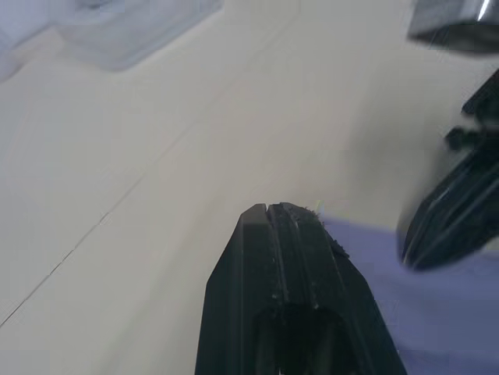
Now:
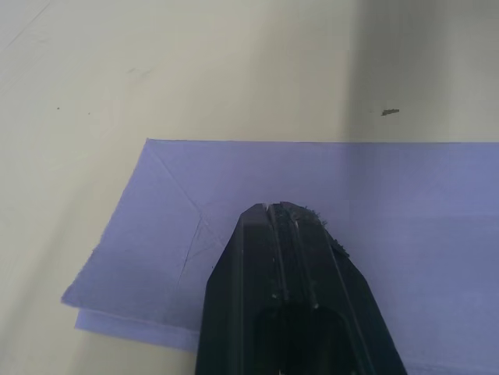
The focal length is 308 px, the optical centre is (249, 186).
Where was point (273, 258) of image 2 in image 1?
on the gripper
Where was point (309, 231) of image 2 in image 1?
on the gripper
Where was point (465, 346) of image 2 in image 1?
out of view
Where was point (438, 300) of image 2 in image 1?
out of view
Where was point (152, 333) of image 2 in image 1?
out of view
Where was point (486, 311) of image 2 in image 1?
out of view
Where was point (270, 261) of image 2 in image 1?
on the gripper
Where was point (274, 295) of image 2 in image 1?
on the gripper
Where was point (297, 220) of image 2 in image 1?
on the gripper
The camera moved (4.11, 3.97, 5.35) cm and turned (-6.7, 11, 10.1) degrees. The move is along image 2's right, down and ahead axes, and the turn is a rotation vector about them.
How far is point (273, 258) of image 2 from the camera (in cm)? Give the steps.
Match in image 1: it moves with the camera, so can't triangulate
Depth by eye ~ 6.3 cm
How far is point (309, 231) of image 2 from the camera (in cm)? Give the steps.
Match in image 1: it moves with the camera, so can't triangulate
Depth by eye ~ 7.0 cm
